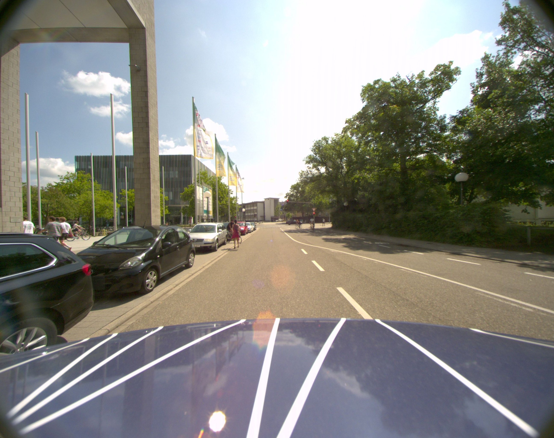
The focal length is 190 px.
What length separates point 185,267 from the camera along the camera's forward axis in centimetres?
616

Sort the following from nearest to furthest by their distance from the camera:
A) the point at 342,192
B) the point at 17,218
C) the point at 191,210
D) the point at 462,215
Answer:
the point at 17,218, the point at 462,215, the point at 342,192, the point at 191,210

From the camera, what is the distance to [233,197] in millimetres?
40525

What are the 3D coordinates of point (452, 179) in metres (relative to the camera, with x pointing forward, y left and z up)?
(13.10, -11.75, 2.76)

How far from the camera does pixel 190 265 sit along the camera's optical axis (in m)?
6.54

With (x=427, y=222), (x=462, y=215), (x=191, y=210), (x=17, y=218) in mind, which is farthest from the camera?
(x=191, y=210)

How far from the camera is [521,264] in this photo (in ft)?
21.6

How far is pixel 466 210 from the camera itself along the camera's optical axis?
395 inches

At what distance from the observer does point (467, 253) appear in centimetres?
860

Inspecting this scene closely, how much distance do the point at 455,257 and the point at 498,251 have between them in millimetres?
2654

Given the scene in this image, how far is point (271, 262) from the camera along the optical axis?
781 cm

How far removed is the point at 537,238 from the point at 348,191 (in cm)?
1721

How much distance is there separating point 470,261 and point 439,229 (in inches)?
189

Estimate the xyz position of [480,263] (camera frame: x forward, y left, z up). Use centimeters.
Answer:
(709, -739, -153)

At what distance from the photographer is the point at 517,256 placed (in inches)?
302

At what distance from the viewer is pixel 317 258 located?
8.27 metres

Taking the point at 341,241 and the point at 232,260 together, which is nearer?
the point at 232,260

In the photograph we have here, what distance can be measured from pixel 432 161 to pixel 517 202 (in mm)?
7201

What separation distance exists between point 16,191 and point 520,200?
84.5ft

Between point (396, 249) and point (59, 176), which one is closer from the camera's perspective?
point (396, 249)

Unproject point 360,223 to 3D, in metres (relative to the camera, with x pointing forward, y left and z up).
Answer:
(21.61, -9.13, -0.30)

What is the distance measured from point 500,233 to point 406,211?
7.17 m

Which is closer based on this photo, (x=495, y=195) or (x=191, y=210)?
(x=495, y=195)
